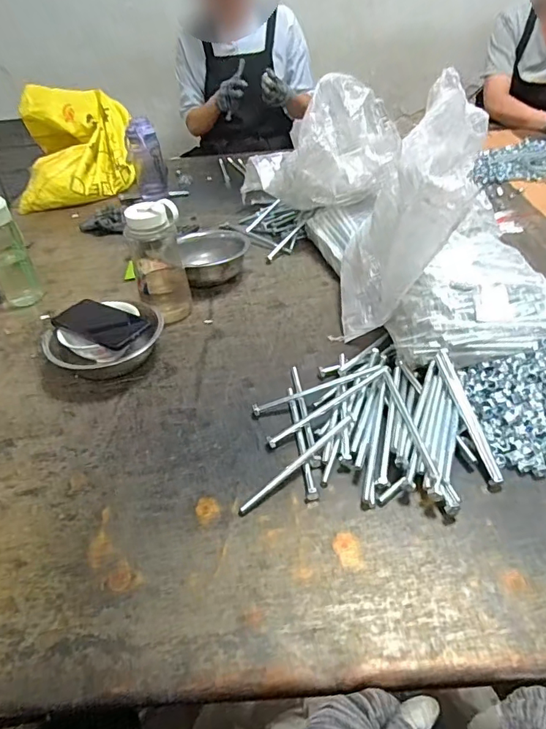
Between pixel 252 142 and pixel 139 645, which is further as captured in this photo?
pixel 252 142

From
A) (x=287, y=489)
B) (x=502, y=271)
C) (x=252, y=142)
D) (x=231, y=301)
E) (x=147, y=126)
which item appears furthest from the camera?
(x=252, y=142)

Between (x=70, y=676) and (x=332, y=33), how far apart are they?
2.644 metres

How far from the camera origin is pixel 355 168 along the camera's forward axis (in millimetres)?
936

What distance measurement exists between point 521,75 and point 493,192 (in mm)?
808

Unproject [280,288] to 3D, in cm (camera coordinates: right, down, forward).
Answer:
(1.4, -15.1, 94.2)

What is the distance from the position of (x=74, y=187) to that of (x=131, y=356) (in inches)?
29.46

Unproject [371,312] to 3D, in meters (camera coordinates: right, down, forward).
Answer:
(0.158, -0.084, 0.762)

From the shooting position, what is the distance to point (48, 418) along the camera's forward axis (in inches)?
27.73

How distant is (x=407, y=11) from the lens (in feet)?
6.878

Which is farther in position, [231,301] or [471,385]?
[231,301]

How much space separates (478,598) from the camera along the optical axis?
46.9 cm

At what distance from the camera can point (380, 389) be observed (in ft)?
2.222

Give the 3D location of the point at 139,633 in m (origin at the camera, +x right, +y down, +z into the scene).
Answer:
(-0.132, 0.265, 0.469)

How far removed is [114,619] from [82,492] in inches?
6.65

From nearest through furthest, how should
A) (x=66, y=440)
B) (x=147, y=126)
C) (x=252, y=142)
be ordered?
(x=66, y=440)
(x=147, y=126)
(x=252, y=142)

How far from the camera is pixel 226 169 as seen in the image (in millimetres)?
1467

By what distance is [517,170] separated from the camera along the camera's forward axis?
127.1 centimetres

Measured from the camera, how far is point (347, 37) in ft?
7.360

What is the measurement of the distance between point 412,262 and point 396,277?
0.033 metres

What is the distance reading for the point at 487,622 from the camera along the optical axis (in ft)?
1.480

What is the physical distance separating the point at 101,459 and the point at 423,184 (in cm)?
54.5

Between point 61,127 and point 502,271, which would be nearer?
point 502,271
